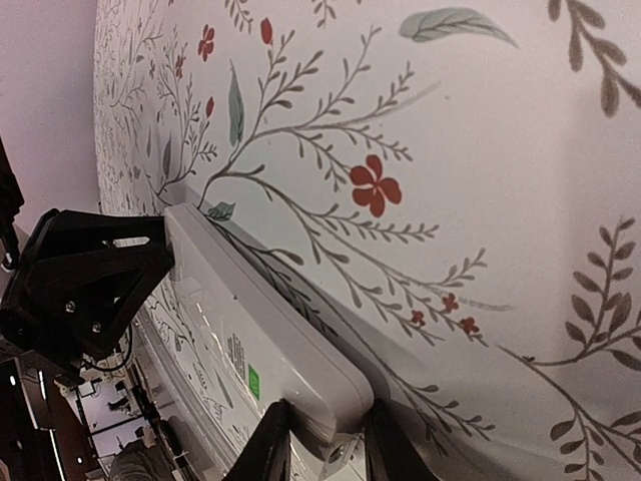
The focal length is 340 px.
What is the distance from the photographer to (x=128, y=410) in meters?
3.116

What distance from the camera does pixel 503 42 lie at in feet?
0.153

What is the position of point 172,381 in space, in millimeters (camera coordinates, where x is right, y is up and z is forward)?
(-180, -171, 361)

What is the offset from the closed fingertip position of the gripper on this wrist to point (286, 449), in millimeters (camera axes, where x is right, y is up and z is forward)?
(-11, -5, -12)

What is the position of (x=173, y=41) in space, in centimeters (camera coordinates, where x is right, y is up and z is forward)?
(-8.0, 10.6, 15.2)

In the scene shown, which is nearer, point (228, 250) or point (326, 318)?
point (326, 318)

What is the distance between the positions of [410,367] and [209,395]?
216 mm

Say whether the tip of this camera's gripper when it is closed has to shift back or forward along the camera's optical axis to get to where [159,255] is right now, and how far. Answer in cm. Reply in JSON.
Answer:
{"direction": "forward", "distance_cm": 6.0}

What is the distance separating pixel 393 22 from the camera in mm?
62

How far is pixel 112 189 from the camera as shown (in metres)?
0.417

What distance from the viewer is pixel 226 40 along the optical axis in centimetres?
11.2

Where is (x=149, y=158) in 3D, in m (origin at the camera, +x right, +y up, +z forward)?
(-0.124, 0.058, 0.221)

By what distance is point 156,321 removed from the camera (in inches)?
13.15

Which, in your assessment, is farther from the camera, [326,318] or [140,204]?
[140,204]

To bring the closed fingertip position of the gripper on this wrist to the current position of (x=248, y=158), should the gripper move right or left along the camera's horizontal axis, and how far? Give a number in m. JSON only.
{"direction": "left", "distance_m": 0.027}

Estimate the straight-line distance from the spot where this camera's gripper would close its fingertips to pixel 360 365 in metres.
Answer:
0.019

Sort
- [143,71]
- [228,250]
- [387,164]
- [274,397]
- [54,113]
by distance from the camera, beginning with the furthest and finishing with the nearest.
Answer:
[54,113]
[143,71]
[228,250]
[274,397]
[387,164]

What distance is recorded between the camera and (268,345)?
9.3cm

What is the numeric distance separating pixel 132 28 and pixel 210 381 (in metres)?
0.293

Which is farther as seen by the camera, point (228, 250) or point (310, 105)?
point (228, 250)

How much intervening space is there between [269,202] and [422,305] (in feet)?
0.199

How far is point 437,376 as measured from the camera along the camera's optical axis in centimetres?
7.4

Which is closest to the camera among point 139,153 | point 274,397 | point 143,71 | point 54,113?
point 274,397

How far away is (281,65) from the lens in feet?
0.300

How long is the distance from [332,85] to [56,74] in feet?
2.247

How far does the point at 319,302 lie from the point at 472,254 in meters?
0.053

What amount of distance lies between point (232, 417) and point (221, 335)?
0.123 meters
